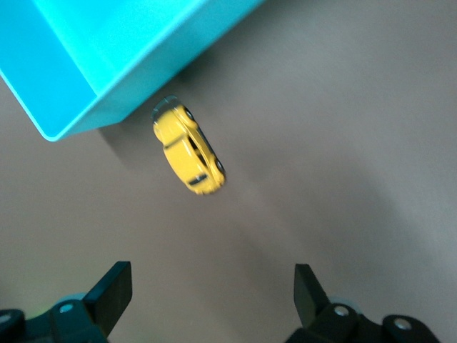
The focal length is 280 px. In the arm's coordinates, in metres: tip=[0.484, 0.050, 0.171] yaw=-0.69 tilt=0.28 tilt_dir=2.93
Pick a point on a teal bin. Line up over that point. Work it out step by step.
Teal bin: pixel (81, 61)
Where the gripper would land: (259, 194)
Error right in the picture ≈ -0.230 m
Error up in the picture ≈ 0.165 m
Picture right, in the arm's axes = (cos(yaw), sin(yaw)) = (cos(-0.69), sin(-0.69)) = (0.771, -0.637)
Picture up, in the arm's axes = (-sin(yaw), cos(yaw)) = (0.637, 0.771)
Move = error right · picture right + error up · picture up = -0.230 · (0.771, -0.637) + 0.165 · (0.637, 0.771) = (-0.072, 0.274) m
New position = tip + move = (0.484, 0.050) + (-0.072, 0.274) = (0.412, 0.324) m
Length of the move = √((-0.072)² + 0.274²) = 0.283 m
Lined up to begin with (within 0.02 m)? 0.283 ≥ 0.02, so no
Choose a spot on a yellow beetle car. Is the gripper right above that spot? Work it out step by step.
Yellow beetle car: pixel (189, 153)
Where the gripper would land: (259, 194)
Error right in the picture ≈ -0.072 m
Error up in the picture ≈ 0.053 m
Picture right, in the arm's axes = (cos(yaw), sin(yaw)) = (cos(-0.69), sin(-0.69)) = (0.771, -0.637)
Picture up, in the arm's axes = (-sin(yaw), cos(yaw)) = (0.637, 0.771)
Move = error right · picture right + error up · picture up = -0.072 · (0.771, -0.637) + 0.053 · (0.637, 0.771) = (-0.022, 0.087) m
New position = tip + move = (0.484, 0.050) + (-0.022, 0.087) = (0.462, 0.137) m
Length of the move = √((-0.022)² + 0.087²) = 0.090 m
Lined up (within 0.02 m)? 0.090 ≥ 0.02, so no
